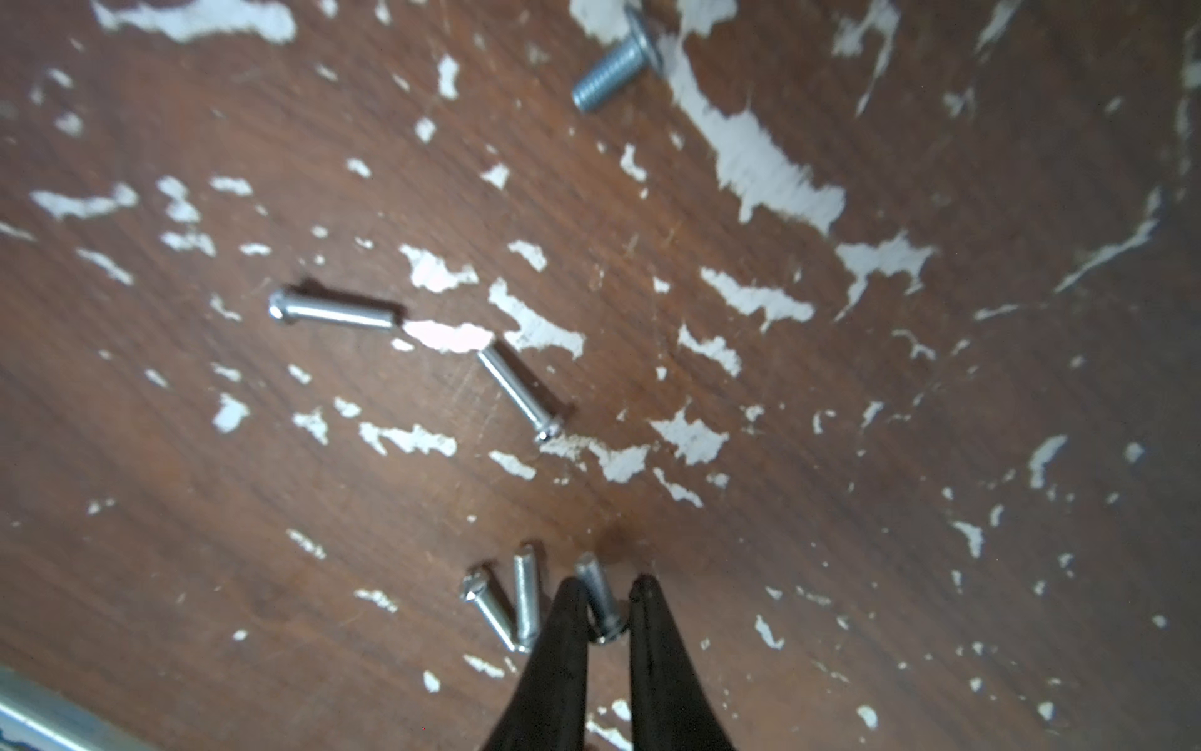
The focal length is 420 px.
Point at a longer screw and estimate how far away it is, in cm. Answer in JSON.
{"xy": [610, 624], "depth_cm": 10.0}
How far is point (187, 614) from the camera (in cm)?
10.9
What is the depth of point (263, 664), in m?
0.113
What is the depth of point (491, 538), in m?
0.101
